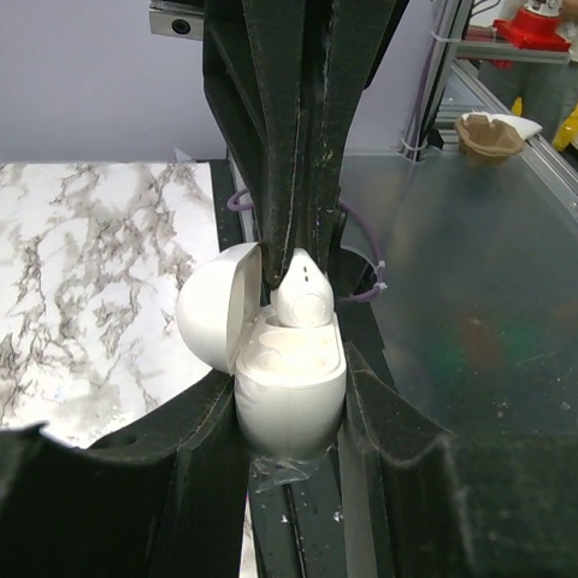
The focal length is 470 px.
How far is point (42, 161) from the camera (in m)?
0.67
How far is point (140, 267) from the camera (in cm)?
53.1
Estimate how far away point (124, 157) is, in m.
0.70
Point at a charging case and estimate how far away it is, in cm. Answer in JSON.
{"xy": [287, 370], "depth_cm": 9.5}
